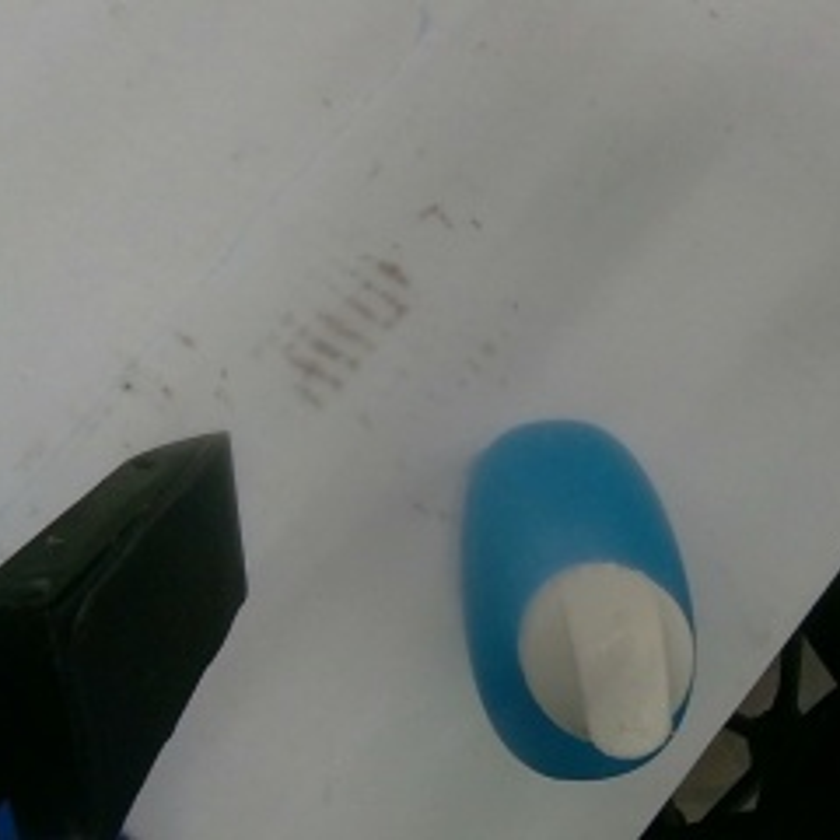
1. Before I pick it up, is the white cap wider than 0.01 metres?
yep
2. Tell me the distance between the camera and the white cap. Answer in meters. Digits only.
0.138
